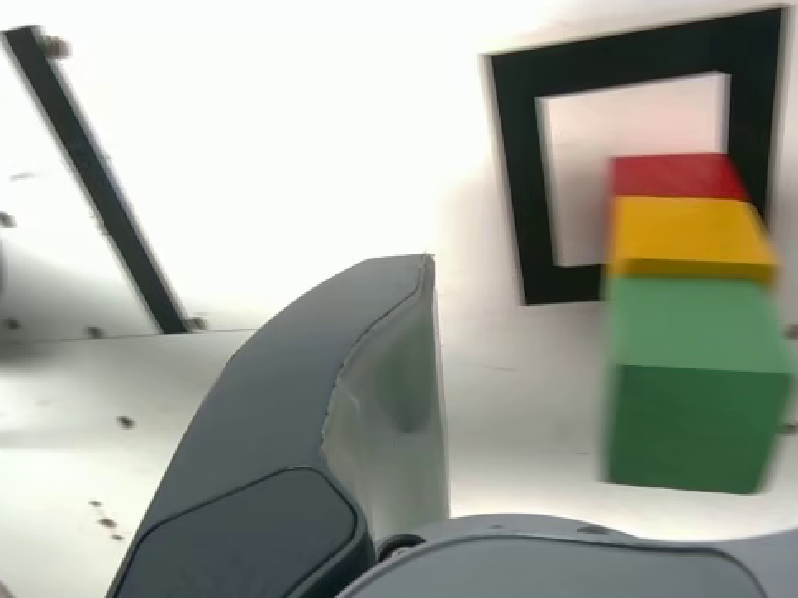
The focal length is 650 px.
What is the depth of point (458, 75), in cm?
23.3
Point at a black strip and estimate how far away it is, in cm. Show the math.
Pixel: (47, 88)
Edges: (16, 28), (181, 331)
Apparent size = √((181 - 16)² + (331 - 28)²) = 345 px
Physical size ≈ 14.9 cm
Distance = focal length × physical size / apparent size = 650 × 14.9 / 345 = 28.1 cm
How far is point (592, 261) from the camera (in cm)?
26.6
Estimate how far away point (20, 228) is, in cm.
31.3
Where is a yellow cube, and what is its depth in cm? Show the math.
Pixel: (665, 237)
Edges: (612, 233), (768, 243)
Apparent size = √((768 - 612)² + (243 - 233)²) = 156 px
Physical size ≈ 4.1 cm
Distance = focal length × physical size / apparent size = 650 × 4.1 / 156 = 17.1 cm
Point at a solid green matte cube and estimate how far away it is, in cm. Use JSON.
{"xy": [701, 362], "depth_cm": 14.3}
